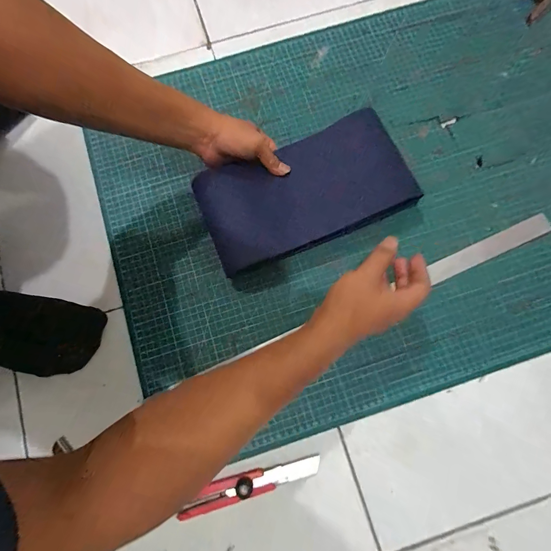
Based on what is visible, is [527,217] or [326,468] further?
[527,217]

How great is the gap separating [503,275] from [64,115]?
577mm

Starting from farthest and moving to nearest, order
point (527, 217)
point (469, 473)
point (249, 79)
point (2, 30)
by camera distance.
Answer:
point (249, 79) > point (527, 217) > point (469, 473) > point (2, 30)

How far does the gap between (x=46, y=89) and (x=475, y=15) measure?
658 mm

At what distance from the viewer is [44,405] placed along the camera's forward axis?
420mm

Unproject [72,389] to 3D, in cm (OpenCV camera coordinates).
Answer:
(-30.9, 17.2, 45.0)

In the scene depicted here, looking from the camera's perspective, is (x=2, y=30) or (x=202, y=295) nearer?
(x=2, y=30)

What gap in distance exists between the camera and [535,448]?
1.234 ft

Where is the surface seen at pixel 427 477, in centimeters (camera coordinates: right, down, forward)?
(19.0, 25.4, 37.1)

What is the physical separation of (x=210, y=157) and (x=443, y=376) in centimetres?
42.4

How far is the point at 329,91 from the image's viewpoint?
48.7 cm

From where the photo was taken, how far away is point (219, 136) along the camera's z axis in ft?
1.202

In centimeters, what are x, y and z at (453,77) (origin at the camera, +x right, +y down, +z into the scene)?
(29.3, -32.6, 48.8)

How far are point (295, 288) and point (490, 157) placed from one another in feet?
1.205

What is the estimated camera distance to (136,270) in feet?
1.416

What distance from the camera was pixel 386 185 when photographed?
1.421ft

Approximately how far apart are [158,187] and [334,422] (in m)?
0.424

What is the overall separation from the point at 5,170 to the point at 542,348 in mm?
853

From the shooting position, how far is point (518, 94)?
18.91 inches

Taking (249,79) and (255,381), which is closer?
(255,381)

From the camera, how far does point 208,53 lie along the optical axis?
19.89 inches

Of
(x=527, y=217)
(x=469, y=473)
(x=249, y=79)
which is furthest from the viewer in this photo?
(x=249, y=79)

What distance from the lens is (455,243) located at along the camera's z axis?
0.436m
